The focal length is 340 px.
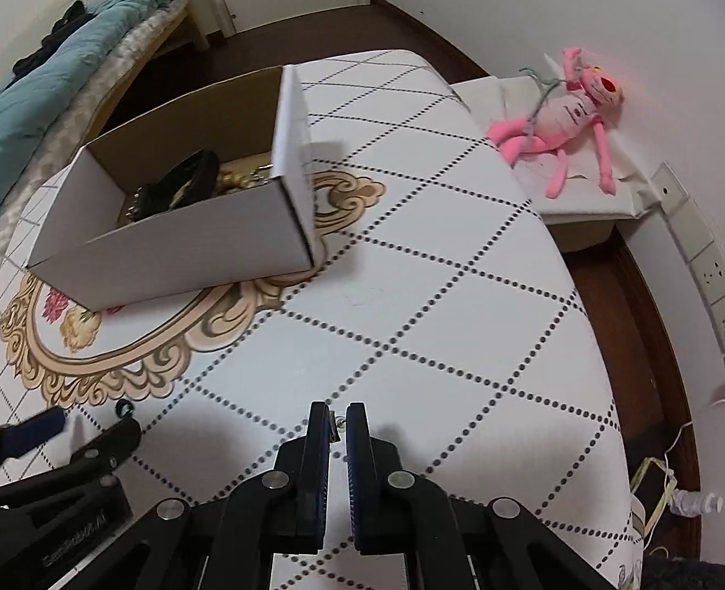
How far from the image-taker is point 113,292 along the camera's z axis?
0.174m

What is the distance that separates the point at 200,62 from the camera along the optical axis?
4.553ft

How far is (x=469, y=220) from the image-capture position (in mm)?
194

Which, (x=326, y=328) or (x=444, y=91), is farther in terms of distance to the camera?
(x=444, y=91)

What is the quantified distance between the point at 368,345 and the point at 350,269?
4.4 centimetres

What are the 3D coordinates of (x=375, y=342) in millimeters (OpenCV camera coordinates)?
(7, 23, 165)

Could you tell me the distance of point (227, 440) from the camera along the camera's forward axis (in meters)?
0.148

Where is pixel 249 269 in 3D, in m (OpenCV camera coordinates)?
(-0.061, -0.014, 0.178)

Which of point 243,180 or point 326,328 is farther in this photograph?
point 243,180

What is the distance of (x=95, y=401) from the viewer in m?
0.161

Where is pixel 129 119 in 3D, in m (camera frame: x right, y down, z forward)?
(-1.087, -0.883, 1.194)

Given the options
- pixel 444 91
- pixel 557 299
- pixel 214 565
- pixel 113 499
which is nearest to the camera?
pixel 214 565

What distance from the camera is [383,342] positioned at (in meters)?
0.165

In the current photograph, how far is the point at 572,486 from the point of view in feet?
0.403

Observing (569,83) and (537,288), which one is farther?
(569,83)

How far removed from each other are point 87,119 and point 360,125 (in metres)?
0.664

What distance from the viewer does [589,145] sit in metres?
0.538

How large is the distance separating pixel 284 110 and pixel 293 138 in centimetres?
1.6

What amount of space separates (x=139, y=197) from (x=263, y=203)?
0.124m

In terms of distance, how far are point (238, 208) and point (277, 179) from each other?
2.3cm

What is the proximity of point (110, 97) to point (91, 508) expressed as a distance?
3.026 ft

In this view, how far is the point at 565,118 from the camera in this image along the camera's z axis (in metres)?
0.506

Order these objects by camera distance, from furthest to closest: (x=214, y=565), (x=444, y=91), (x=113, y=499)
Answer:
(x=444, y=91) → (x=113, y=499) → (x=214, y=565)
